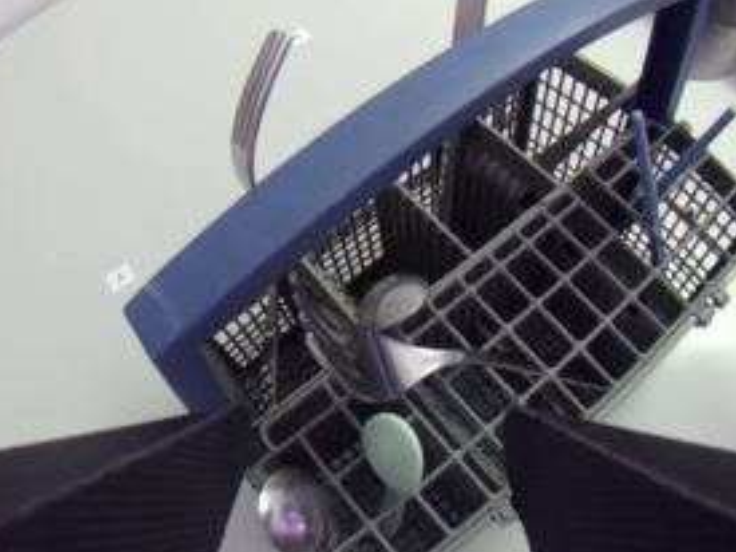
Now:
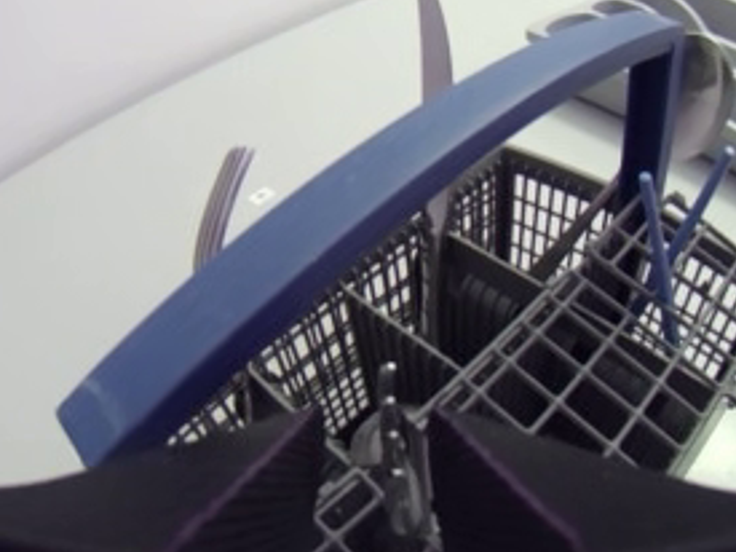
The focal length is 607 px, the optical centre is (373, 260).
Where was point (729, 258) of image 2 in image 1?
[725, 186]
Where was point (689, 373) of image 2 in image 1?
[662, 291]
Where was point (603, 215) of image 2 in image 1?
[620, 115]
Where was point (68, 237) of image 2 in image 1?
[100, 74]
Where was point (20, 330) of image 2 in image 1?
[52, 169]
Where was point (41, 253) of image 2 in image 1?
[74, 90]
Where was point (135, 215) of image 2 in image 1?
[168, 53]
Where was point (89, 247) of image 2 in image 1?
[122, 85]
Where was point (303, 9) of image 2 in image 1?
out of view
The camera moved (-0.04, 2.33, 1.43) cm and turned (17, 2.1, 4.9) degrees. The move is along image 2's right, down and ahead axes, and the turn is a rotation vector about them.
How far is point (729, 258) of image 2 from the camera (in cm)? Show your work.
Match in image 1: (725, 186)
Lens distortion: too large to triangulate
Estimated depth ≈ 21.4 cm
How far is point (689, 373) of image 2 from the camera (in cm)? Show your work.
Match in image 1: (662, 291)
Lens distortion: too large to triangulate
Estimated depth ≈ 17.9 cm
